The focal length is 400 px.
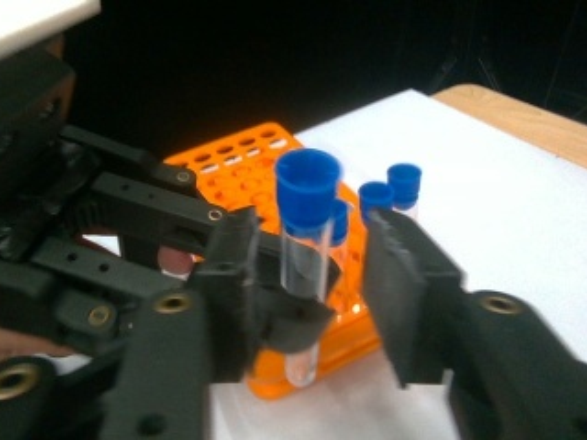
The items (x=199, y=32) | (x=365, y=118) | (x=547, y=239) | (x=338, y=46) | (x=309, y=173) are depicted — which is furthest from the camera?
(x=338, y=46)

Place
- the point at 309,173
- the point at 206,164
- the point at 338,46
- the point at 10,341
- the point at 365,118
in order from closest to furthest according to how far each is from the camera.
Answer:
the point at 309,173 → the point at 10,341 → the point at 206,164 → the point at 365,118 → the point at 338,46

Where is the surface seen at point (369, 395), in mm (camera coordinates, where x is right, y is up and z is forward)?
(44, -102, 234)

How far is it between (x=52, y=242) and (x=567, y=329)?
0.281 metres

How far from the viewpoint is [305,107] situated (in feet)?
4.029

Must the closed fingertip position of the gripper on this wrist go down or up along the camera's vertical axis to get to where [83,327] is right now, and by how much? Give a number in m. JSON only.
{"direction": "down", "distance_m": 0.022}

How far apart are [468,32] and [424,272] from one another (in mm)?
1507

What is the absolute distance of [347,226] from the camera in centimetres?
19.0

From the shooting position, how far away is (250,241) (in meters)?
0.082

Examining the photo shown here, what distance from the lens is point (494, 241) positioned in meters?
0.311

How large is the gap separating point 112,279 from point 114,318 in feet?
0.040

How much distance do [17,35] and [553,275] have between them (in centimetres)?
31.9

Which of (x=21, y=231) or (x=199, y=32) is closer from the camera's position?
(x=21, y=231)

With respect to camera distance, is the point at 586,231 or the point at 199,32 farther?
the point at 199,32

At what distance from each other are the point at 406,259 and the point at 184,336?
0.046m

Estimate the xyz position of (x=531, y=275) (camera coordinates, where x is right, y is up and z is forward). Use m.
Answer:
(0.164, -0.039, 0.283)

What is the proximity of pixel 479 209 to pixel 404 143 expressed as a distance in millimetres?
120

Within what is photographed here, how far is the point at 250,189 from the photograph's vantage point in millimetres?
320

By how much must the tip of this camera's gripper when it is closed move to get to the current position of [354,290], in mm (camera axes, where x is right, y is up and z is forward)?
(32, -34, 120)

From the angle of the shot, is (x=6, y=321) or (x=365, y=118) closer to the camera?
(x=6, y=321)

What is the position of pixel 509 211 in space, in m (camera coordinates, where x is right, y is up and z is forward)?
(0.175, 0.007, 0.333)

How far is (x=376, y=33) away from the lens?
4.234ft

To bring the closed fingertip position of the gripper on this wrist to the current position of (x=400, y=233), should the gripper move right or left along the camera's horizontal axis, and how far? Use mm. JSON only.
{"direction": "right", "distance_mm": 21}

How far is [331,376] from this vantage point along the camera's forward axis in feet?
0.801

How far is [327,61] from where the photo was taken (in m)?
1.207

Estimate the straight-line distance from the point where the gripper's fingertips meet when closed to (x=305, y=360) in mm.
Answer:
48

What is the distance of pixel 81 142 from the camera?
14.2 centimetres
